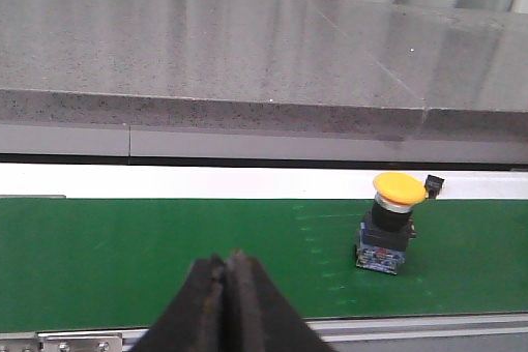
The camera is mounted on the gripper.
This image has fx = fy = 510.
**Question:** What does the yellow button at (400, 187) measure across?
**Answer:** About 3.7cm

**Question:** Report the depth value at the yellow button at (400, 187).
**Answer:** About 38.8cm

